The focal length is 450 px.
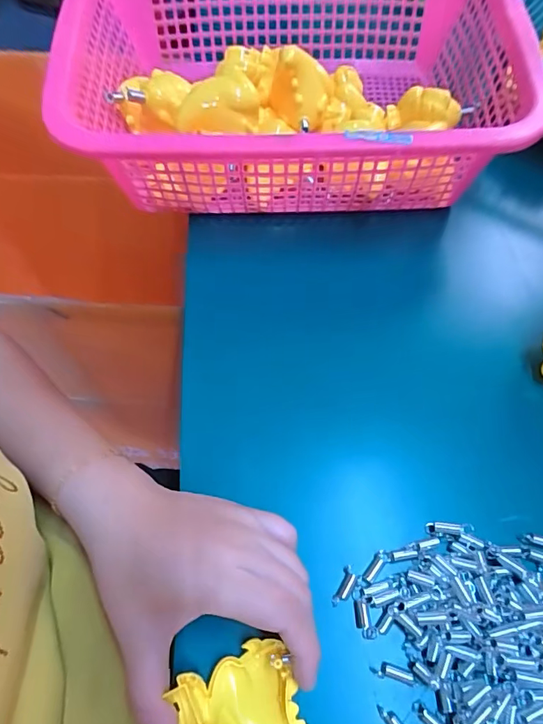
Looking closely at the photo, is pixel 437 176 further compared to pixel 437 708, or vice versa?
pixel 437 176

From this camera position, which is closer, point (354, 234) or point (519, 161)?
point (354, 234)

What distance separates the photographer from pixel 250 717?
0.217 metres

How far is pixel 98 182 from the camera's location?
803 mm

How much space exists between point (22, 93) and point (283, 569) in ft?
2.365

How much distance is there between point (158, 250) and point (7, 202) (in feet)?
0.827

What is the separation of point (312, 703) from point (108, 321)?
1.225 ft

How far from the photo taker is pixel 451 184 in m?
0.377

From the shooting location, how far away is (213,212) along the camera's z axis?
402mm

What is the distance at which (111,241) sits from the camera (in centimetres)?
89.9

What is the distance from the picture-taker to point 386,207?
0.401 metres

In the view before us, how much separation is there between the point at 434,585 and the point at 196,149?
31.2 cm

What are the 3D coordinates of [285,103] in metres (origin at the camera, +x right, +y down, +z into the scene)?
(0.012, -0.195, 0.385)

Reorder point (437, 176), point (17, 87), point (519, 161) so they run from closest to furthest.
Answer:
point (437, 176)
point (519, 161)
point (17, 87)

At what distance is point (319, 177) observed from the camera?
356 millimetres

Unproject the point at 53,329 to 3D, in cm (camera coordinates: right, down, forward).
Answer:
(-21.8, -2.8, 46.9)

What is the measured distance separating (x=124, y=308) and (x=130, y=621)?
0.303 metres

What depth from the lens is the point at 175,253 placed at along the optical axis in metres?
0.909

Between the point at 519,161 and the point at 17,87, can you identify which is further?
the point at 17,87

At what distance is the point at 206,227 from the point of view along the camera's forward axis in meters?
0.409

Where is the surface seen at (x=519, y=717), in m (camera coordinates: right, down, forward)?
(0.130, 0.186, 0.205)

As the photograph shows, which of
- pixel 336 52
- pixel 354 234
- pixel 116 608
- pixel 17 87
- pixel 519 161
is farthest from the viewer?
pixel 17 87

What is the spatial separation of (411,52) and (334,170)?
0.244 metres
